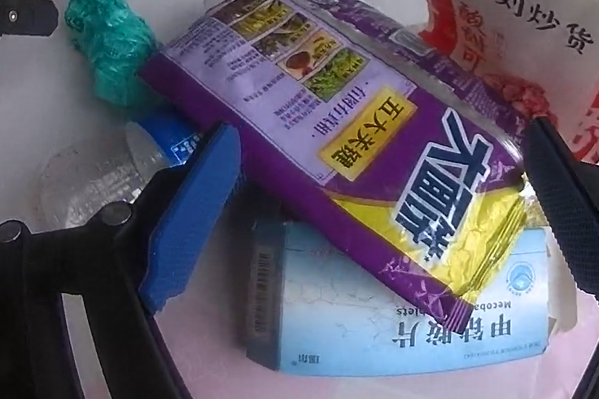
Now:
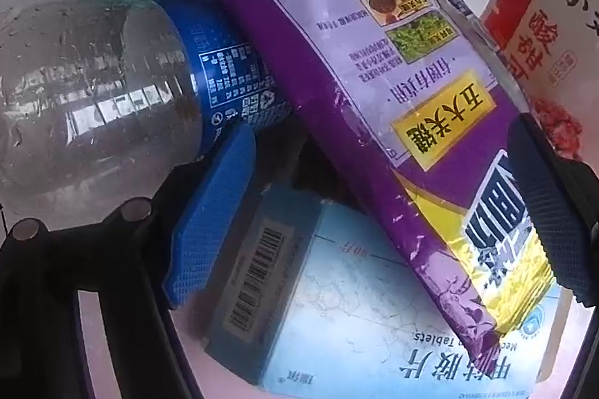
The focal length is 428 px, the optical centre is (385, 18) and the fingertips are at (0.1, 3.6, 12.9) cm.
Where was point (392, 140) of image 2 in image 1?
[319, 166]
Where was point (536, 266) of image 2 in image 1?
[487, 233]
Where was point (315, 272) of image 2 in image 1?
[293, 276]
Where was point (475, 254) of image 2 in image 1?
[408, 236]
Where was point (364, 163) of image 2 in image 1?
[297, 189]
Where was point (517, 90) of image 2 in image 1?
[441, 86]
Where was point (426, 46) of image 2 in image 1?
[340, 82]
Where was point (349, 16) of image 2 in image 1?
[270, 82]
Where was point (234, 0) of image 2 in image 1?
[184, 102]
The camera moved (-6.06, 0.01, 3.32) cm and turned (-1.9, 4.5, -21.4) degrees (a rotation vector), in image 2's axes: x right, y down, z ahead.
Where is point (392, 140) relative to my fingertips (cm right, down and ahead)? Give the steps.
Match in image 1: (319, 166)
Lens distortion: small
Corrected for the turn = (319, 166) rotated by (1.9, -4.5, 21.4) degrees = (238, 113)
Disparity in x = 238 − 392 = -154 px
Pixels from centre = 238 − 385 = -147 px
Depth = (focal length × move right − pixels from centre × move ahead) ÷ disparity = (428 × (-6.06) − (-147) × 3.32) ÷ (-154) = (-2593.68 − (-488.04)) ÷ (-154) = -2105.64 ÷ (-154) = 13.7 cm
Right of the camera = (x − centre x) × depth ÷ focal length = (392 − 385) × 13.7 ÷ 428 = 0.2 cm
Down from the camera = (y − centre y) × depth ÷ focal length = (140 − 18) × 13.7 ÷ 428 = 3.9 cm
From the fingertips = (right, down, depth) − fingertips = (0.2, 3.9, 13.7) − (0.1, 3.6, 12.9) = (0.1, 0.3, 0.8) cm
If I closed now, would that point be between the fingertips? maybe
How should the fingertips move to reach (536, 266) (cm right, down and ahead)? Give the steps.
Match in image 1: (487, 233)
Lens distortion: too large to triangulate
Depth by eye ≈ 13.1 cm
Right of the camera ≈ 5.6 cm
Down from the camera ≈ 9.1 cm
From the fingertips = (right, down, depth) − fingertips = (5.6, 9.1, 13.1) − (0.1, 3.6, 12.9) = (5.5, 5.5, 0.2) cm
If I closed now, would that point be between the fingertips? no
